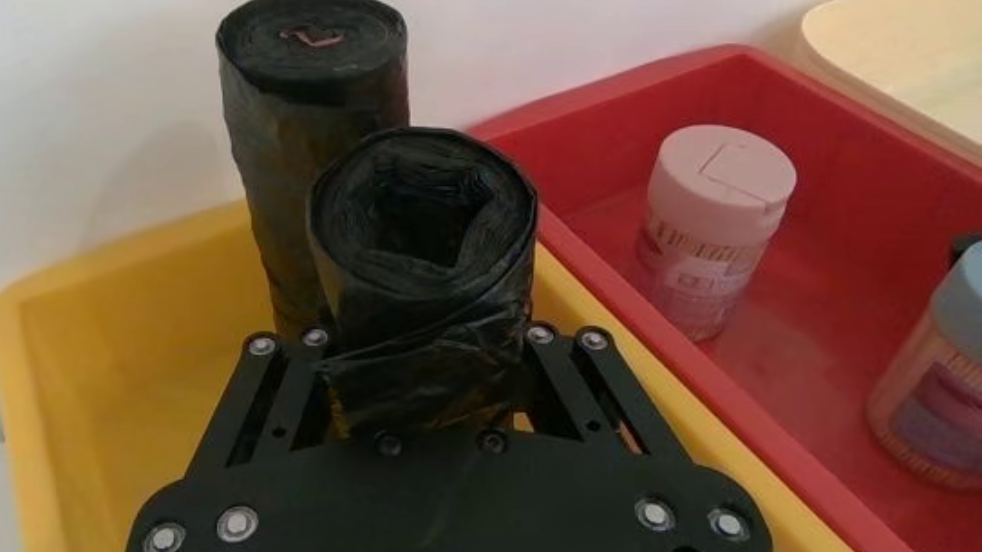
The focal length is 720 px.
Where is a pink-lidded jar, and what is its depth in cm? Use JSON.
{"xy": [722, 183], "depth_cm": 25.7}
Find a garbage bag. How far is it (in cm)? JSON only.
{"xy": [313, 60], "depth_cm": 16.2}
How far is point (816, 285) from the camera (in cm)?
33.0
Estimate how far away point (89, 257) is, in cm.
25.5
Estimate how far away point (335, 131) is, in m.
0.161
